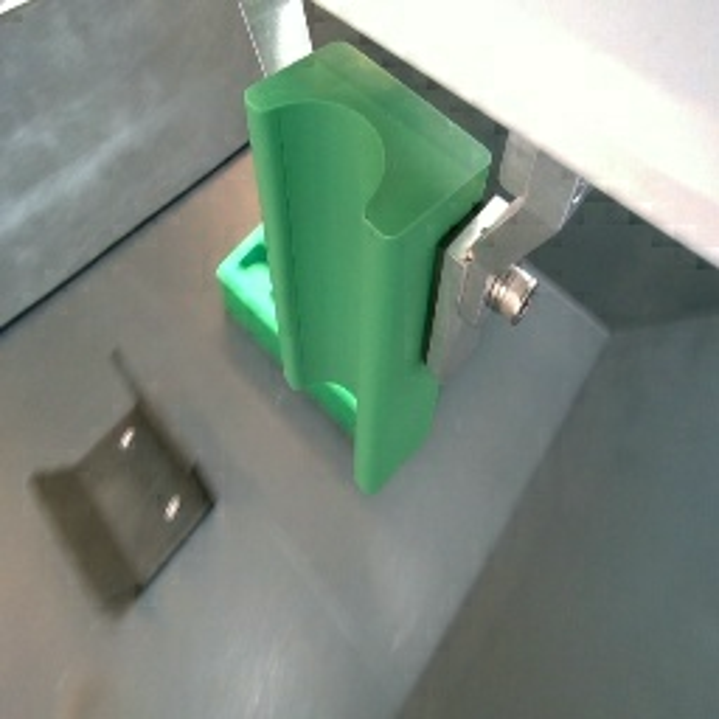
Judging from the image, how far is the point at [155, 644] from the point at [467, 403]?
1) 0.12 metres 2) 0.34 metres 3) 0.20 metres
2)
Which one is closer to the lens, the point at [133, 332] or the point at [369, 540], in this image?
1) the point at [369, 540] 2) the point at [133, 332]
1)
Am I right that the point at [467, 403] is closer to the camera than the point at [467, 293], or not?
1) Yes 2) No
2)
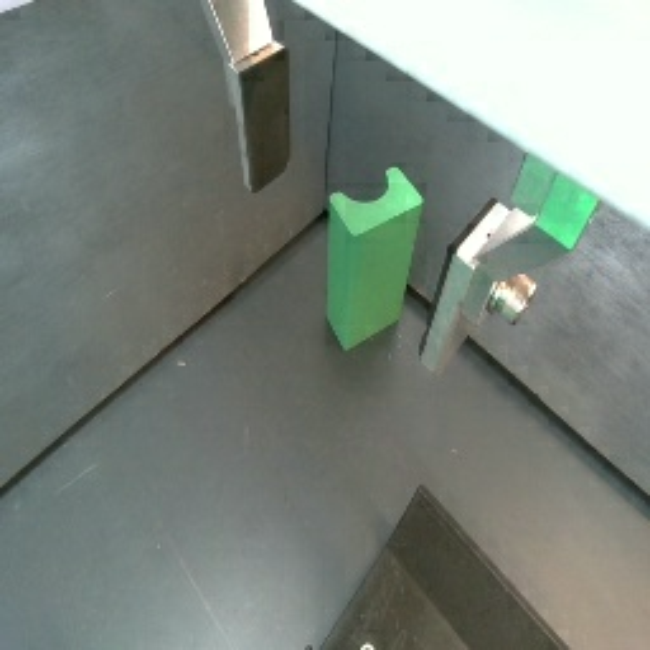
Judging from the image, how far is the point at [239, 260] from the point at [173, 112]?
1) 0.04 metres 2) 0.06 metres 3) 0.11 metres 4) 0.18 metres
3)
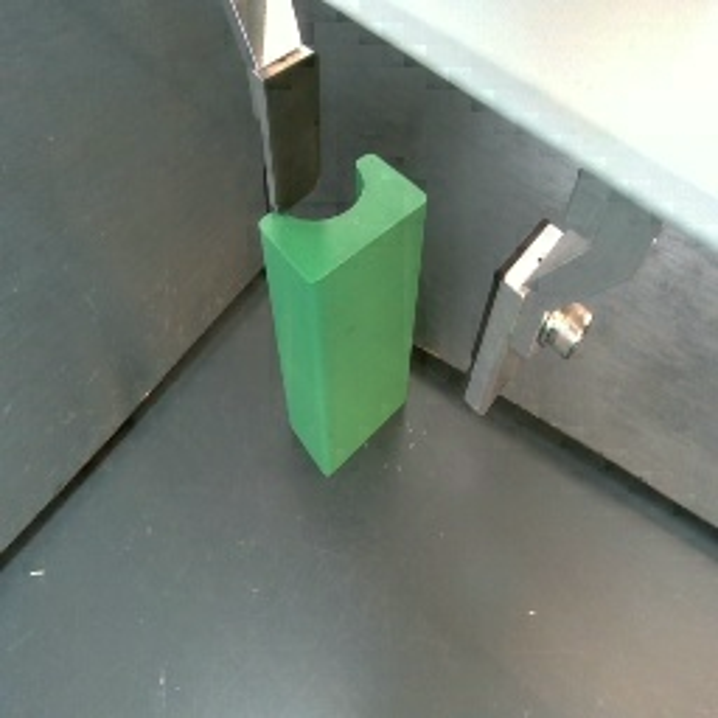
Judging from the image, how far is the point at [225, 635] from the point at [629, 657]?
1) 0.37 metres 2) 0.80 metres 3) 0.08 metres 4) 0.17 metres
4)
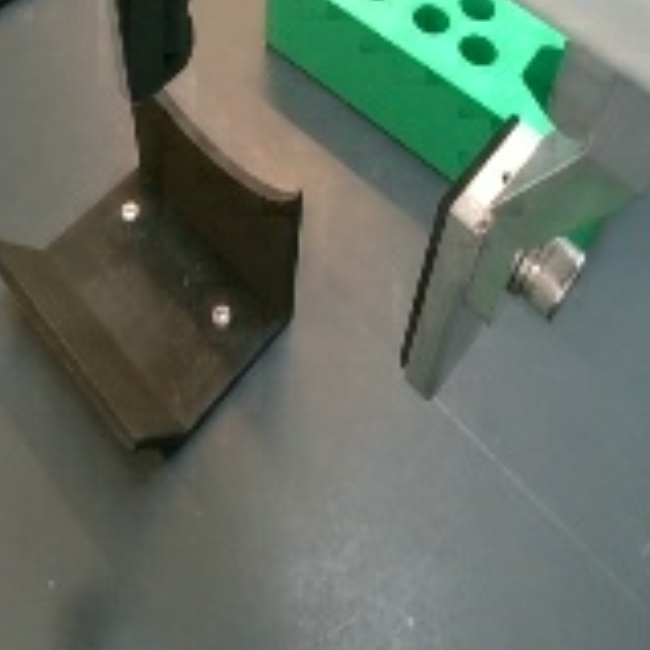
Judging from the image, how far is the point at [206, 578] from the point at [537, 374]?
1) 0.04 metres 2) 0.06 metres 3) 0.19 metres 4) 0.11 metres
3)
